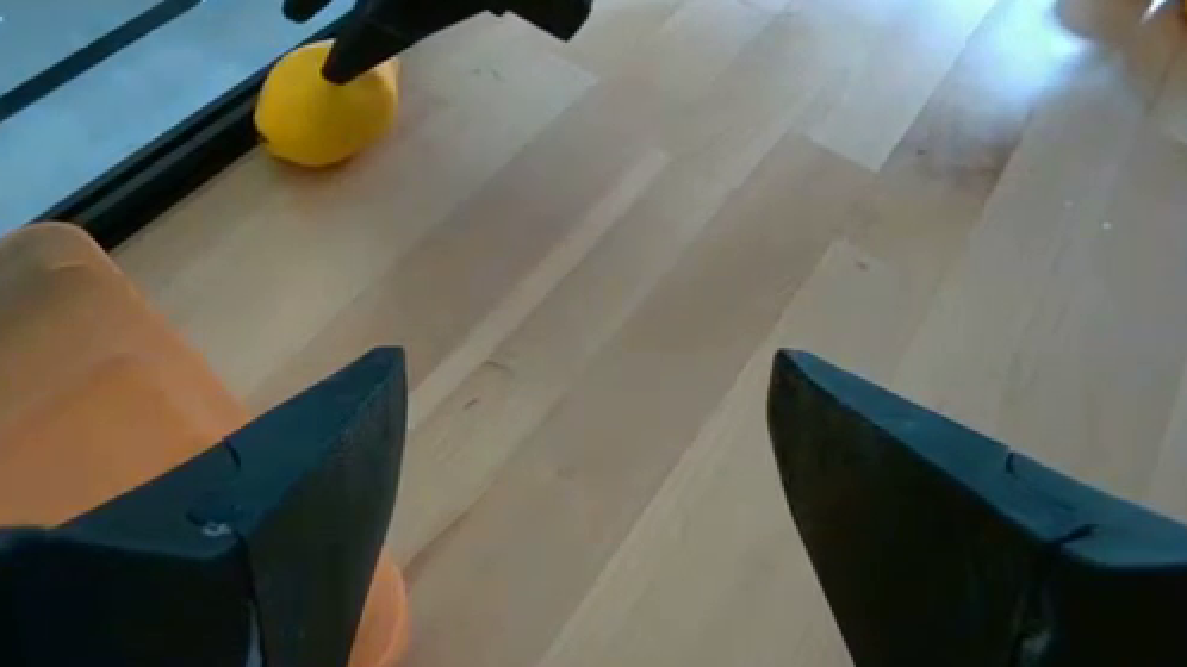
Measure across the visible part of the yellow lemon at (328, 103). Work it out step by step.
Physical span ≈ 6.3 cm
Edges: (256, 103), (396, 103)
Apparent span = 396 - 256 = 140 px
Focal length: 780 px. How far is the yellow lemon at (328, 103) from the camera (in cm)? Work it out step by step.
Depth = focal length · physical span / apparent span = 780 · 6.3 / 140 = 35.1 cm
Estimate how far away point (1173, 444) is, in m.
0.290
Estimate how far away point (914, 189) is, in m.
0.363
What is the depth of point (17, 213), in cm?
140.2
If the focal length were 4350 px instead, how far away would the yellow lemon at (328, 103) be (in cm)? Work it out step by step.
Depth = focal length · physical span / apparent span = 4350 · 6.3 / 140 = 195.8 cm
